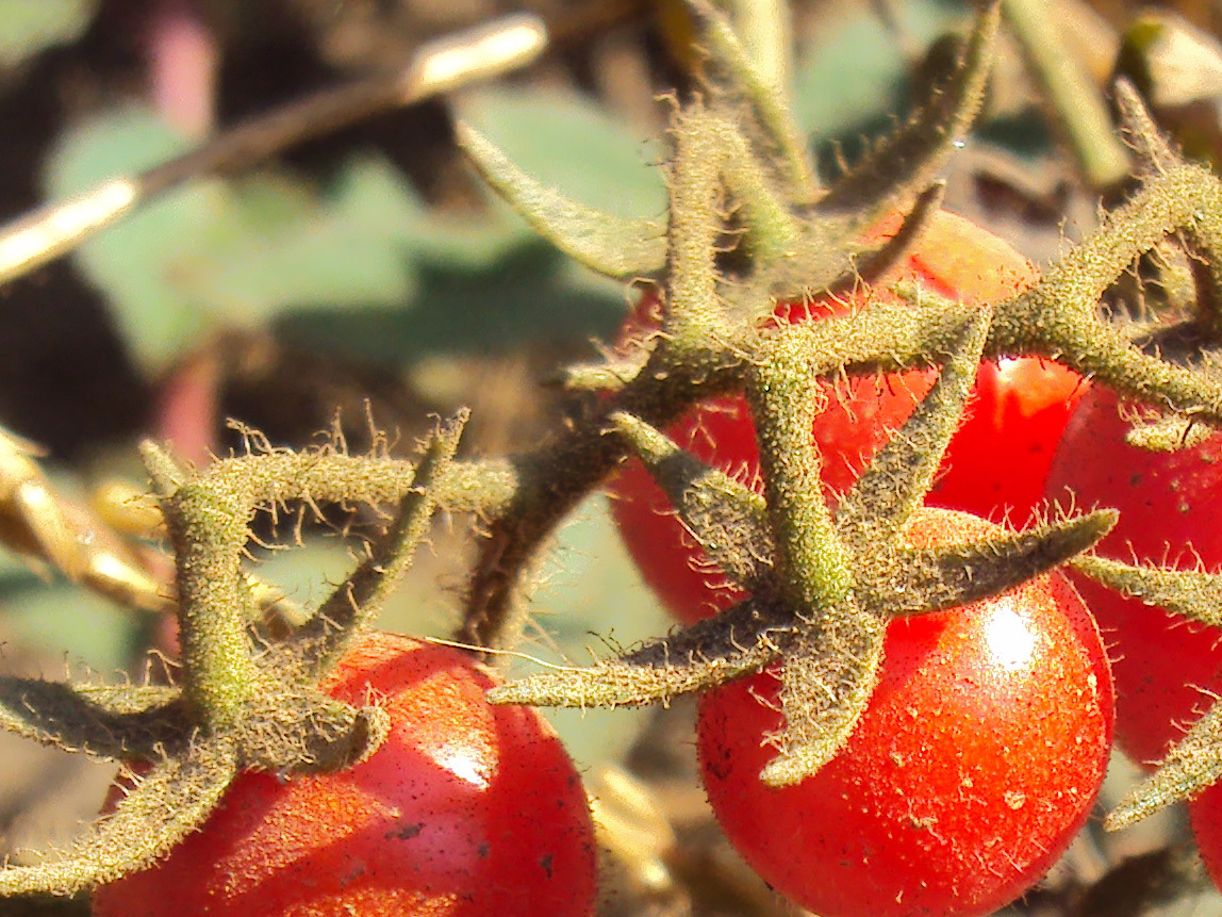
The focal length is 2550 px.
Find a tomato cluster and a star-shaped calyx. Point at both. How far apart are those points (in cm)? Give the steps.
Tomato cluster: at (934, 763), depth ≈ 8.8 cm
Star-shaped calyx: at (812, 560), depth ≈ 8.5 cm
Gap across the image ≈ 0.8 cm
Depth gap = 8.8 - 8.5 = 0.3 cm
Total distance = √(gap across the image² + depth gap²) = √(0.8² + 0.3²) = 0.9 cm
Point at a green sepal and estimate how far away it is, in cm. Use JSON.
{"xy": [667, 664], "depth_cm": 8.5}
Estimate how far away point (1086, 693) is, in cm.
9.1
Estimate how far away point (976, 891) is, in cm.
9.0
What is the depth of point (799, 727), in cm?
8.3
